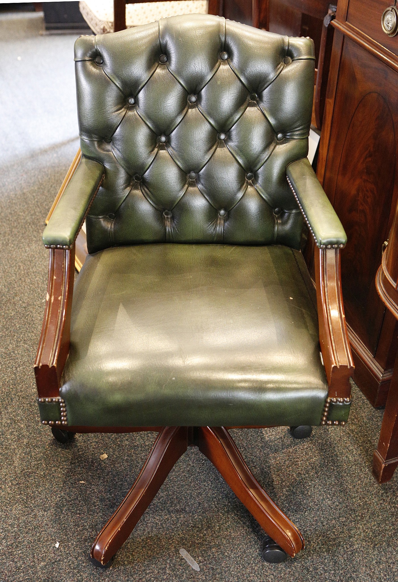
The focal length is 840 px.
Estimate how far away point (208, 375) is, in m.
1.538
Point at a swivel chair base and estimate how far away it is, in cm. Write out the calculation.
Location: (222, 463)
Edge pixels: (127, 494), (259, 486)
Size in the image = sqrt((259 - 127)^2 + (494 - 486)^2) = 132 px
Actual size: about 27.8 cm
Distance from the camera = focal length * actual size / size in the image = 840 * 27.8 / 132 = 176.9 cm
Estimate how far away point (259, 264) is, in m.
1.778
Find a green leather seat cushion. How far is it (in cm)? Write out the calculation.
Location: (194, 338)
Edge pixels: (71, 341), (318, 336)
Size in the image = sqrt((318 - 71)^2 + (341 - 336)^2) = 247 px
Actual size: about 46.6 cm
Distance from the camera = focal length * actual size / size in the image = 840 * 46.6 / 247 = 158.5 cm
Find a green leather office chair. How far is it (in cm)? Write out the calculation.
Location: (193, 259)
Edge pixels: (197, 14), (266, 556)
Size in the image = sqrt((266 - 197)^2 + (556 - 14)^2) = 546 px
Actual size: about 113.4 cm
Distance from the camera = focal length * actual size / size in the image = 840 * 113.4 / 546 = 174.5 cm
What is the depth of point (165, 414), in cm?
154.8
